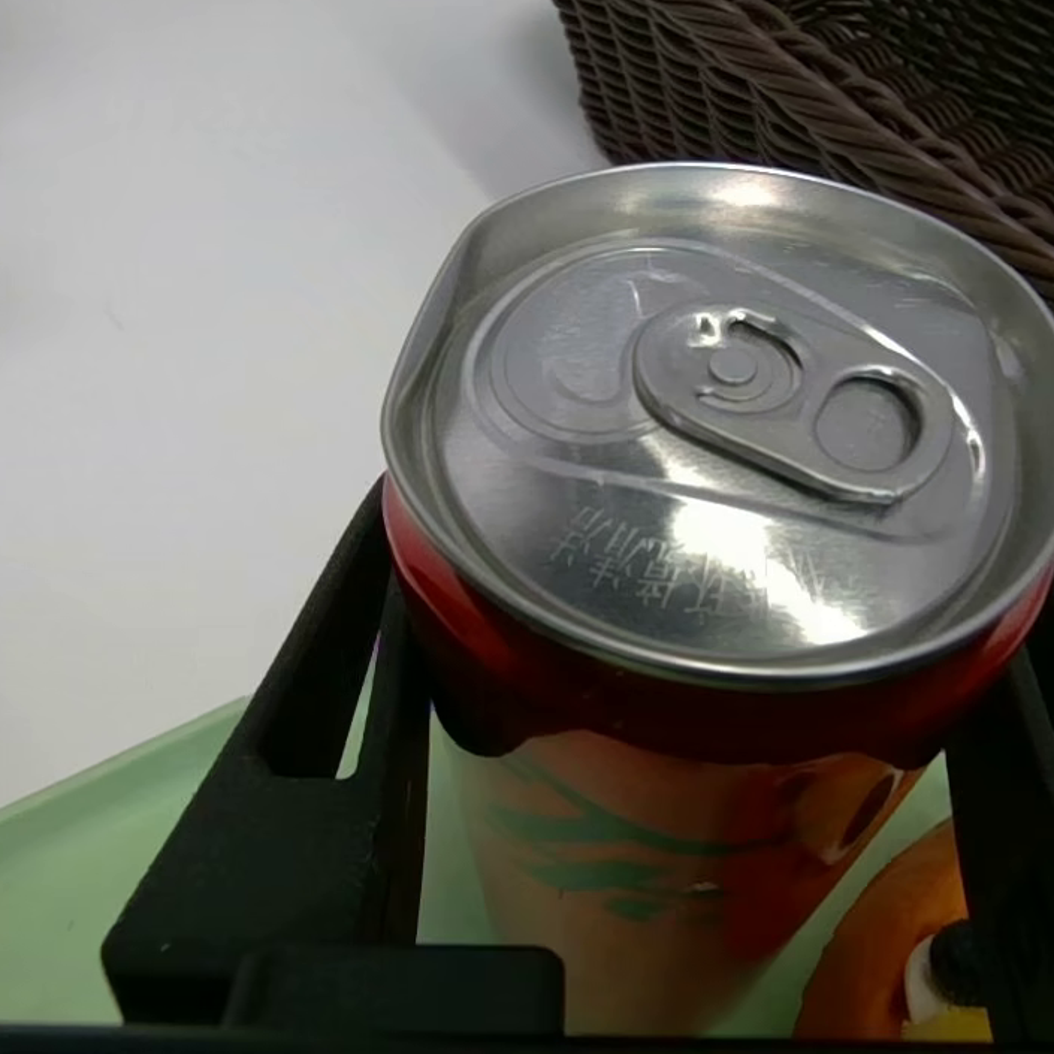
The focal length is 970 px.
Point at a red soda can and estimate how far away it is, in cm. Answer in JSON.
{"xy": [731, 576], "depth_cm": 8.2}
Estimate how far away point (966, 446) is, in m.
0.093
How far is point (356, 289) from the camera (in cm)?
30.3
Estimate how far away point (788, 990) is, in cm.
18.7
